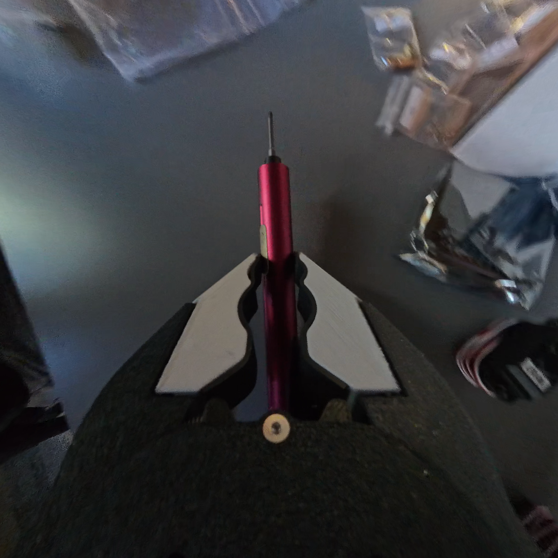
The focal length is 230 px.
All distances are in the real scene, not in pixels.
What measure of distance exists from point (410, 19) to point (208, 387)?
12.00 inches

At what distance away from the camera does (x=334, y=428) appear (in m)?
0.05

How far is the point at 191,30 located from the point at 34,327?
27.0cm

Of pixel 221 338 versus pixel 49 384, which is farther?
pixel 49 384

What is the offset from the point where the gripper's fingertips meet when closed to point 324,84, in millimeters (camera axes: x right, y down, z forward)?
(38, -144, 38)

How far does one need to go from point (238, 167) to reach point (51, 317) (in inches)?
6.98

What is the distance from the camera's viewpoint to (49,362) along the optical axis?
166 mm

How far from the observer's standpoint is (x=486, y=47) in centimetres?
18.9

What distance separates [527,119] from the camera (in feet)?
0.44

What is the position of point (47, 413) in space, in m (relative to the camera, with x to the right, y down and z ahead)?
(-0.369, 0.215, 0.374)

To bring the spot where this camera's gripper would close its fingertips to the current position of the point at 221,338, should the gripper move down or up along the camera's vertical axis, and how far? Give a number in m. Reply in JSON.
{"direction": "down", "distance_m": 0.035}

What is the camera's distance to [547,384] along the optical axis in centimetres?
11.9

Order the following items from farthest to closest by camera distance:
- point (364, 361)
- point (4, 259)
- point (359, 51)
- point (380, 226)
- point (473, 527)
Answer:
point (4, 259) → point (359, 51) → point (380, 226) → point (364, 361) → point (473, 527)

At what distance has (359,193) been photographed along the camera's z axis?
17.7 centimetres

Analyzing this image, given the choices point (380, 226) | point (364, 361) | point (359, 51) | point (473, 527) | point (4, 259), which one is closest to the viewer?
point (473, 527)

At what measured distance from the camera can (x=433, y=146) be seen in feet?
0.59

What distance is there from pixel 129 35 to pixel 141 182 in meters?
0.14

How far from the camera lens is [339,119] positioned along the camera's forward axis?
7.33 inches

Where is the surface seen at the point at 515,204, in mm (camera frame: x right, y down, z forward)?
(152, -48, 151)

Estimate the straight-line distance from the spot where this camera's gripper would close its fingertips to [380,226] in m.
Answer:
0.08

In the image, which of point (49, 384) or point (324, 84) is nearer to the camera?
point (324, 84)

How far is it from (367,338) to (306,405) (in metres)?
0.09

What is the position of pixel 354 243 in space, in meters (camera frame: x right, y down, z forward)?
(0.056, -0.026, 0.172)

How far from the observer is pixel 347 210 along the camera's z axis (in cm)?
17.6

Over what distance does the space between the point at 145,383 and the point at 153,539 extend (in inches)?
1.34

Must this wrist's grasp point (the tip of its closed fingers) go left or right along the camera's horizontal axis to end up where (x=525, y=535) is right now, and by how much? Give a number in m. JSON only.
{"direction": "right", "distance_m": 0.043}

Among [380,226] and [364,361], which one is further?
[380,226]
